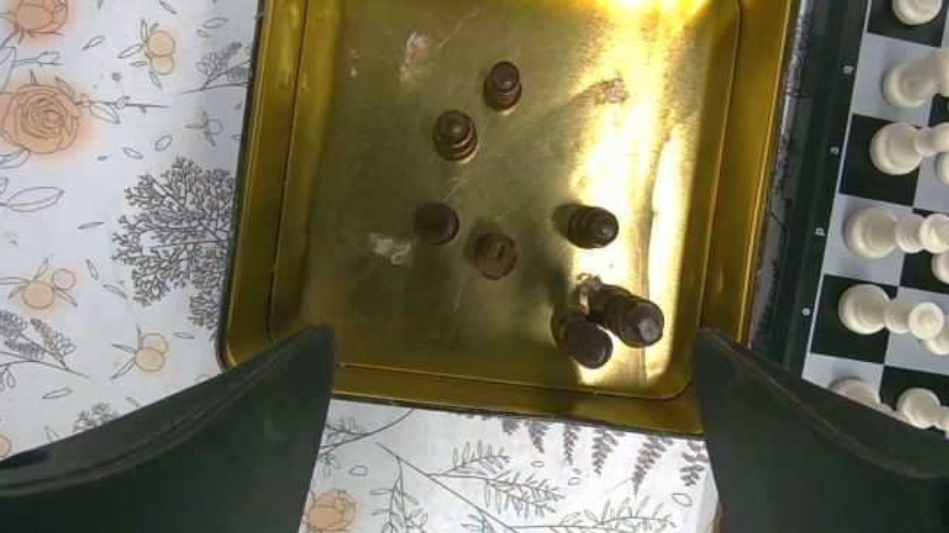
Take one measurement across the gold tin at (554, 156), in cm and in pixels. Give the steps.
Actual size ≈ 16.8 cm
Opposite edges: (248, 116), (766, 184)
Size in the image = sqrt((766 - 248)^2 + (184 - 116)^2) = 522 px
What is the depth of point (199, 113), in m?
0.238
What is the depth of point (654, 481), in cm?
25.8
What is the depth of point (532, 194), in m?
0.244
